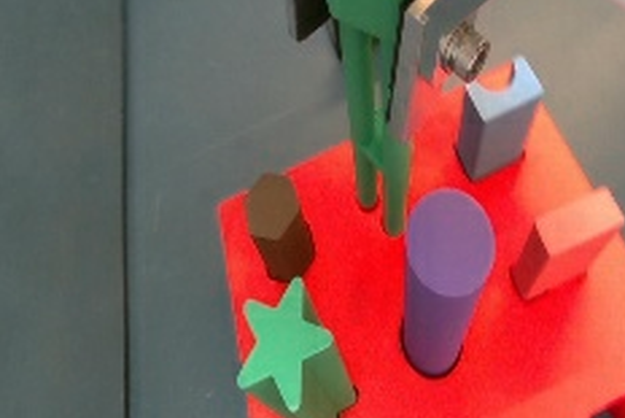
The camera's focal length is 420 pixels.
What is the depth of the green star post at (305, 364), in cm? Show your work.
Real span ≈ 3.3 cm
Edges: (250, 393), (337, 349)
Span in the image = √((337 - 250)² + (393 - 349)²) = 97 px
Distance from the camera = focal length · real span / span in the image = 420 · 3.3 / 97 = 14.3 cm
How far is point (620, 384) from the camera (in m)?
0.216
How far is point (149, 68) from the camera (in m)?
0.429
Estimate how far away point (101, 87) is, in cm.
39.5
